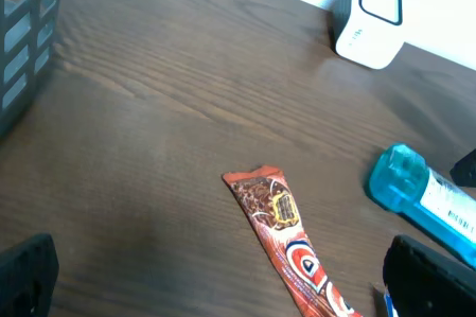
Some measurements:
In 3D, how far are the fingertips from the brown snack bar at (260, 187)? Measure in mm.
177

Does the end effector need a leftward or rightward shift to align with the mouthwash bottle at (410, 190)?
right

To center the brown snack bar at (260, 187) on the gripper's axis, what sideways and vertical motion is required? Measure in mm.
right 33 / down 83

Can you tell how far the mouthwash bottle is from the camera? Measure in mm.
300

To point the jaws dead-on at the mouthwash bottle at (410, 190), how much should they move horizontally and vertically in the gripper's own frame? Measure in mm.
right 169 / down 105

